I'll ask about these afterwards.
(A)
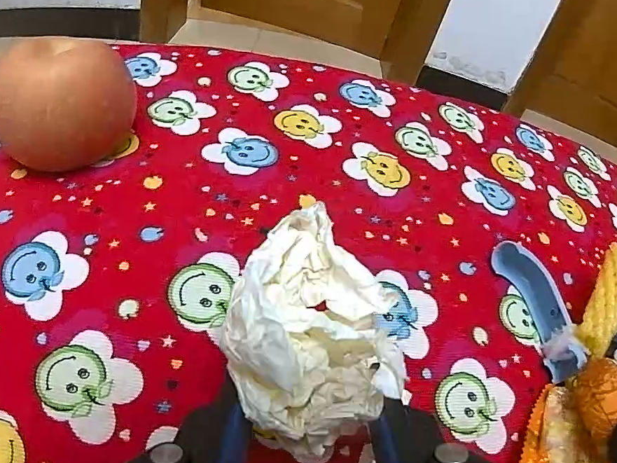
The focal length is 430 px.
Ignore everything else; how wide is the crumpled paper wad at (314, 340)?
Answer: 4.4 cm
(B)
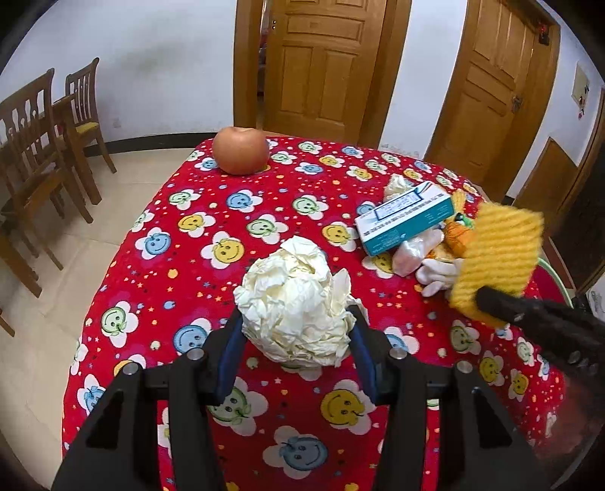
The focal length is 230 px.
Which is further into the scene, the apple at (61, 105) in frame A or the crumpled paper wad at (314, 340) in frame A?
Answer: The more distant is the apple.
